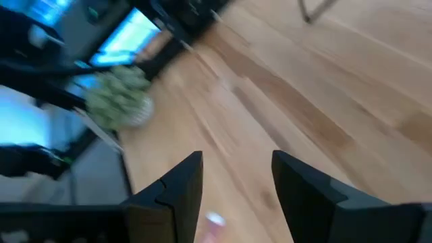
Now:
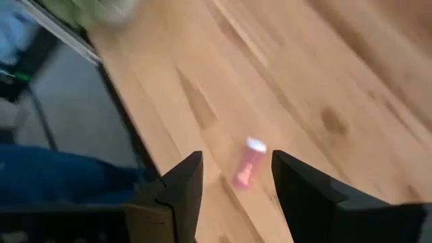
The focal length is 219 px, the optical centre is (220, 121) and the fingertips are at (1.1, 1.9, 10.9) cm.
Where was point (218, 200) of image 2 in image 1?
out of view
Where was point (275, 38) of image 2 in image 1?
[234, 140]
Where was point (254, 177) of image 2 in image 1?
out of view
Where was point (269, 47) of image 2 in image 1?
[229, 145]
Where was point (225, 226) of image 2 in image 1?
out of view
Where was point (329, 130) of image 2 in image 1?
[268, 208]
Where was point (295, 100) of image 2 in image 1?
[245, 184]
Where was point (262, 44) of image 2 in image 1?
[225, 143]
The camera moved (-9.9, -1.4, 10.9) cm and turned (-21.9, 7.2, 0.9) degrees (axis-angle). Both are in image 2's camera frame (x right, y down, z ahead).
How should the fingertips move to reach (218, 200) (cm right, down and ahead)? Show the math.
Match in image 1: out of view, so can't triangulate
Depth ≈ 31.0 cm
Right of the camera = (x - centre x) × depth / focal length = (218 - 220) × 31.0 / 219 = -0.3 cm
Down from the camera = (y - centre y) × depth / focal length = (200 - 121) × 31.0 / 219 = 11.2 cm
From the fingertips = (right, down, depth) - fingertips = (-0.3, 11.2, 31.0) - (1.1, 1.9, 10.9) = (-1.4, 9.3, 20.1) cm
Is that point where the fingertips would close? no
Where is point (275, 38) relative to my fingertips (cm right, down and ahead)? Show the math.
Match in image 1: (234, 140)
Lens distortion: small
Without the rotation = (234, 140) rotated by (21.9, -7.2, -0.9) degrees = (206, 54)
Parallax in x = 206 - 275 = -69 px
Pixels from centre = 206 - 220 = -14 px
Depth = (focal length × move right - pixels from centre × move ahead) / parallax = (219 × (-9.9) - (-14) × 10.9) / (-69) = (-2168.1 - (-152.6)) / (-69) = -2015.5 / (-69) = 29.2 cm
Right of the camera ≈ 7.5 cm
Down from the camera ≈ -11.2 cm
From the fingertips = (right, down, depth) - fingertips = (7.5, -11.2, 29.2) - (1.1, 1.9, 10.9) = (6.4, -13.1, 18.3) cm
Is that point where the fingertips would close? no
